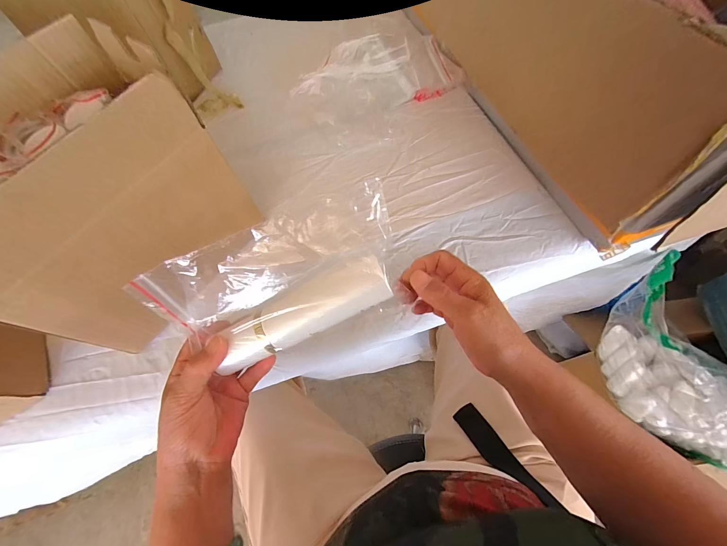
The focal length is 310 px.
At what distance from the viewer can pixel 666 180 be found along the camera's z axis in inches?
10.85

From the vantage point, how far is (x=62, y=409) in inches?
14.21

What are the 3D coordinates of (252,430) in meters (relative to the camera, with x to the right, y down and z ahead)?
(-0.155, 0.219, 0.431)

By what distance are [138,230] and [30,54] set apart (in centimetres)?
17.7

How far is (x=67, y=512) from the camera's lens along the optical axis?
83.7 centimetres

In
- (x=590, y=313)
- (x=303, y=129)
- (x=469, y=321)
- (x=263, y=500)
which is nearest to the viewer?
(x=469, y=321)

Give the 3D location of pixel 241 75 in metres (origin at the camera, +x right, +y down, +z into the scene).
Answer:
(-0.237, -0.384, 0.602)

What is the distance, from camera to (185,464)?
241 millimetres

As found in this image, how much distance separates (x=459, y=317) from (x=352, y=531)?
0.784 feet

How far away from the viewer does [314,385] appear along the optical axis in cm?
95.1

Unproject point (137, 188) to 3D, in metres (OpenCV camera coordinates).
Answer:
(-0.200, -0.075, 0.273)

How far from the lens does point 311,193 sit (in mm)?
456

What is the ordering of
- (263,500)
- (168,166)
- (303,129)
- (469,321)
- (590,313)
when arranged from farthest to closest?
1. (590,313)
2. (303,129)
3. (263,500)
4. (168,166)
5. (469,321)

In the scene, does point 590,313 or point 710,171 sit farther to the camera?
point 590,313

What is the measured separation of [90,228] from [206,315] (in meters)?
0.119

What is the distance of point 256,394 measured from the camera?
17.97 inches

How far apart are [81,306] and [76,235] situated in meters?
0.075

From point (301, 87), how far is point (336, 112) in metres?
0.084

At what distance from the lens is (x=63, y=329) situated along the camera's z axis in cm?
28.6

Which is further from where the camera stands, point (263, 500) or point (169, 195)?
point (263, 500)

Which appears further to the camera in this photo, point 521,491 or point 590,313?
point 590,313

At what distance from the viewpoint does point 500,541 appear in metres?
0.194

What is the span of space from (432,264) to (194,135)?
0.836ft
